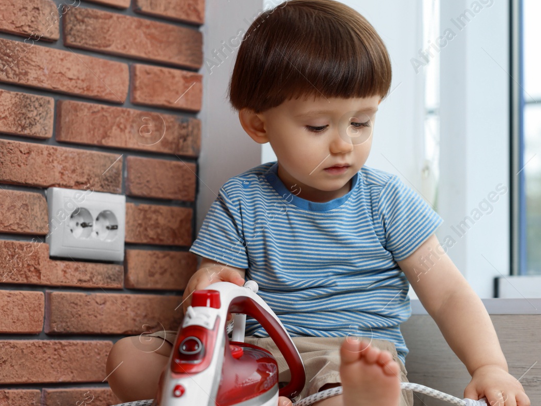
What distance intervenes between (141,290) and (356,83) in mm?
558

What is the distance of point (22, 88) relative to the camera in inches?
47.2

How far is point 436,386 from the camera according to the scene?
120 cm

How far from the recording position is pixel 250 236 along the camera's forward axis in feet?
3.73

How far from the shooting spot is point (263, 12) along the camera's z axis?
3.97 feet

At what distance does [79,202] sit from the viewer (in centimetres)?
122

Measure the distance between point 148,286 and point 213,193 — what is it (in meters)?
0.22

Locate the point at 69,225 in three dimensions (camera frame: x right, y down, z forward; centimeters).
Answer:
(-35, 4, 120)

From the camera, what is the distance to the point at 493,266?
54.2 inches

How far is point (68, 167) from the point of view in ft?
4.00

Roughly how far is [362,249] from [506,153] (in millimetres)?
478

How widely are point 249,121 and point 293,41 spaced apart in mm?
157

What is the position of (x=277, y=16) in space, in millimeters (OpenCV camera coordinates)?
(10, -290, 1116)

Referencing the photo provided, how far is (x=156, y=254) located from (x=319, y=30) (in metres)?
0.51

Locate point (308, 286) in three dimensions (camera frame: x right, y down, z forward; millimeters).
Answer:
(60, 132, 1106)

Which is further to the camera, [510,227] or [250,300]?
[510,227]

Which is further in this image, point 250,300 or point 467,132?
point 467,132

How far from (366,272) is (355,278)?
0.03 m

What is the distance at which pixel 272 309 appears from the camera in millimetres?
1118

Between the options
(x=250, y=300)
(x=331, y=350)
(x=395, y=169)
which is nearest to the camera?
(x=250, y=300)

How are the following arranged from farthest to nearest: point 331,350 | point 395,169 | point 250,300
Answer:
point 395,169
point 331,350
point 250,300

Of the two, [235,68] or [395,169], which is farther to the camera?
[395,169]

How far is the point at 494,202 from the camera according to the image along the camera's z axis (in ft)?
4.62
